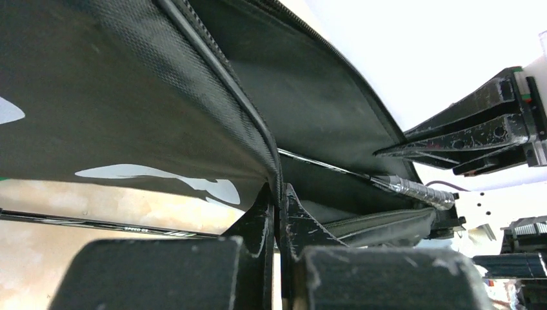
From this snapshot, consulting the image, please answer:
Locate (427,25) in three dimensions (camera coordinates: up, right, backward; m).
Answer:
(0.308, 0.356, -0.658)

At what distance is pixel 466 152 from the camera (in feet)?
0.84

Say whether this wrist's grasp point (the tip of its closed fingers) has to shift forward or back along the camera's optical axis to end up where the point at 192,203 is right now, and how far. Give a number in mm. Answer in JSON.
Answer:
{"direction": "forward", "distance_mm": 163}

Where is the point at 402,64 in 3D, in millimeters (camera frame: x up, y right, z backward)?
(240, 328, -733)

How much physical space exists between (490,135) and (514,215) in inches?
14.82

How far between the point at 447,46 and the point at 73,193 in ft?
2.58

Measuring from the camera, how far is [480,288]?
0.03 m

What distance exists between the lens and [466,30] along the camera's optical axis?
63.4cm

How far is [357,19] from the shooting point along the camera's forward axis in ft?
2.33

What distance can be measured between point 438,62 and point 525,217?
402 millimetres

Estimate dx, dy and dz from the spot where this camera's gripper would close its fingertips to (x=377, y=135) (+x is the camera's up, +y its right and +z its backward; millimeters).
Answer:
(38, 96, -119)

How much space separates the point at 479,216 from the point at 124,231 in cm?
57.4

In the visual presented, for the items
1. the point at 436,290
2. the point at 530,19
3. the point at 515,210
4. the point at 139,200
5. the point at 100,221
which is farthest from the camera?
the point at 530,19

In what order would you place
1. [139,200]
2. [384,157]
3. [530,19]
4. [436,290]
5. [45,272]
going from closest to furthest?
1. [436,290]
2. [45,272]
3. [139,200]
4. [384,157]
5. [530,19]

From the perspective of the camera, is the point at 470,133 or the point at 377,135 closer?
the point at 470,133

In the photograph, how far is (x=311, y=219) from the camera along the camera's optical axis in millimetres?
96

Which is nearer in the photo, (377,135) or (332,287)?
(332,287)

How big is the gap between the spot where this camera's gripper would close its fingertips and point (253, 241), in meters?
0.07

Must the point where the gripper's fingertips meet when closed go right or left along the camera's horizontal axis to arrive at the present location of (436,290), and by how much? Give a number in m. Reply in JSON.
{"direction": "right", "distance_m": 0.017}

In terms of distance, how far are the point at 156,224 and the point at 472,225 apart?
542 mm

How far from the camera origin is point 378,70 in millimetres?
766

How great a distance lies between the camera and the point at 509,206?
48.6cm

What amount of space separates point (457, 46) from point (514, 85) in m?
0.55

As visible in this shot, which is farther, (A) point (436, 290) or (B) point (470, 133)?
(B) point (470, 133)

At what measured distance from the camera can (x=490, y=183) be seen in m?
0.50

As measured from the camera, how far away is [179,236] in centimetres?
28.8

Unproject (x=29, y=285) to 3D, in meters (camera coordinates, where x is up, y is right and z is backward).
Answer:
(-0.095, -0.181, -0.201)
